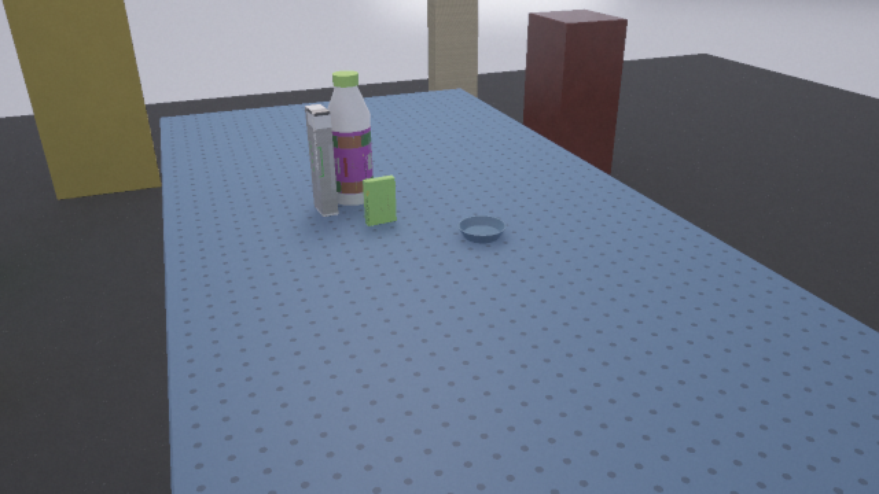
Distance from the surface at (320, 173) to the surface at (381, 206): 0.079 metres
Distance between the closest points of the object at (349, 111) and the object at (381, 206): 0.056 metres
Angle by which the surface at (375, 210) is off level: 90 deg
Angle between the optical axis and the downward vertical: 63 deg
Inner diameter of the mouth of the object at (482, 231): 0.050 metres
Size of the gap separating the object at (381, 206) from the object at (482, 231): 0.078 metres
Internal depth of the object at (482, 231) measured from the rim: 0.009 metres
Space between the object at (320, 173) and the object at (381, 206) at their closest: 0.044 metres
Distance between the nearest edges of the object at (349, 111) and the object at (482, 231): 0.140 metres
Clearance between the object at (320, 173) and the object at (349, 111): 0.009 metres
